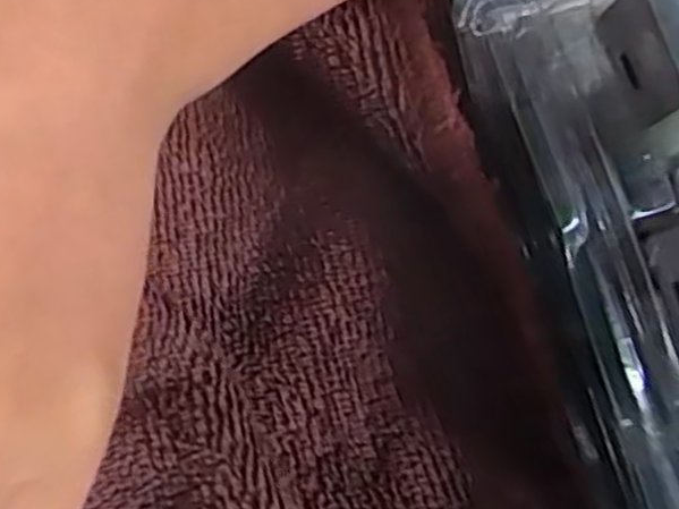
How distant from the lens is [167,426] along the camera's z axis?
13.5 cm

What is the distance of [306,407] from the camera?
0.529 ft

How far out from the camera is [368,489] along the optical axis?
0.16 m

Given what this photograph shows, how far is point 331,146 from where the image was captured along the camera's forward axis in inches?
6.31

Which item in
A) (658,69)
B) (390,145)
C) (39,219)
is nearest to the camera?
(39,219)

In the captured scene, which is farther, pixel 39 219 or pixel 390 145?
pixel 390 145

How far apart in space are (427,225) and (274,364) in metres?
0.04

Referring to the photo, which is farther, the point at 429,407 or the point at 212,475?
the point at 429,407

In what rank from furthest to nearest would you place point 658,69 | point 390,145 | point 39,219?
point 390,145 > point 658,69 > point 39,219

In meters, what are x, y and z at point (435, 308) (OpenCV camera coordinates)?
(0.017, 0.010, 0.160)

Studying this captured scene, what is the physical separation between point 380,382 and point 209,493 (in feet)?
0.15

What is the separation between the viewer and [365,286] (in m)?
0.16

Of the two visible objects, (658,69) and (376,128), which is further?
(376,128)

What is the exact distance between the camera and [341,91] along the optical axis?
5.94 inches

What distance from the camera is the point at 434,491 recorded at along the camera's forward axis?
0.522 ft

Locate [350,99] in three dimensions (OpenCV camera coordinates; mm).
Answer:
(2, -27, 150)

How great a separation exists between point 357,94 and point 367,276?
0.114 ft

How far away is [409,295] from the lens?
16.2 cm

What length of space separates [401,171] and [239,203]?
0.127 ft

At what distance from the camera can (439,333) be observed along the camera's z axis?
16.1cm

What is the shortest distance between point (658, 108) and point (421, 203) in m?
0.04

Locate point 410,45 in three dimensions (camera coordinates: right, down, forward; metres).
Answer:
(0.012, -0.037, 0.151)
